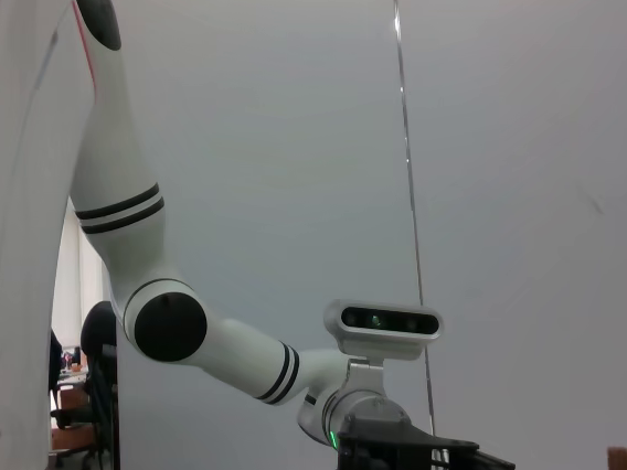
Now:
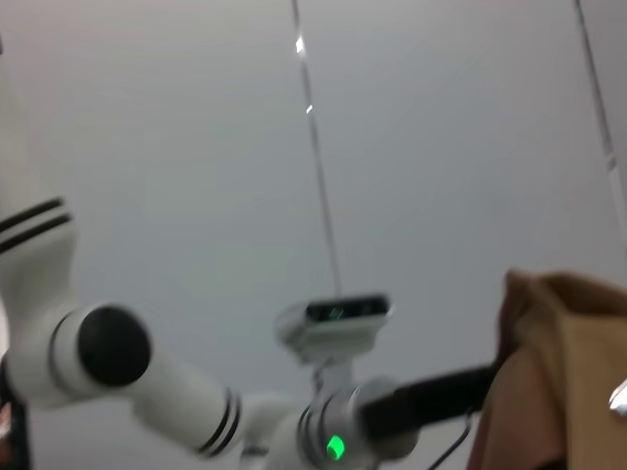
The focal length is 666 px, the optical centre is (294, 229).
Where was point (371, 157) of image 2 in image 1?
[463, 150]
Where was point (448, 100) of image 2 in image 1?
[549, 97]
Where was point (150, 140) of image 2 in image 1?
[245, 121]
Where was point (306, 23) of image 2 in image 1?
[407, 11]
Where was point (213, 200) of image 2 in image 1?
[301, 184]
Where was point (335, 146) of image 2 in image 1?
[427, 137]
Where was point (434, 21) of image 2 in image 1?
[541, 13]
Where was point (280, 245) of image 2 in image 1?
[364, 233]
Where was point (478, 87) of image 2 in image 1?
[583, 85]
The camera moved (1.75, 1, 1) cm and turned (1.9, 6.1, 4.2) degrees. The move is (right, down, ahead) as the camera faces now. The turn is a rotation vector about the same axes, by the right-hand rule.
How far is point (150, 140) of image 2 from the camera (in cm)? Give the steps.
In image 1: (245, 121)
Lens distortion: small
With the camera's turn undone = (245, 121) rotated by (-1.9, -6.1, -4.2) degrees = (166, 149)
Disparity in x = 166 - 150 = 16 px
Pixels from centre = 166 - 294 = -128 px
Depth = (focal length * move right - pixels from centre * move ahead) / disparity = (666 * 1.75 - (-128) * 1) / 16 = (1165.5 - (-128)) / 16 = 1293.5 / 16 = 80.8 cm
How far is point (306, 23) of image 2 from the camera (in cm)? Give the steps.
In image 1: (407, 11)
Lens distortion: small
With the camera's turn undone = (407, 11) rotated by (-1.9, -6.1, -4.2) degrees = (319, 32)
Disparity in x = 319 - 306 = 13 px
Pixels from centre = 319 - 294 = 25 px
Depth = (focal length * move right - pixels from centre * move ahead) / disparity = (666 * 1.75 - 25 * 1) / 13 = (1165.5 - 25) / 13 = 1140.5 / 13 = 87.7 cm
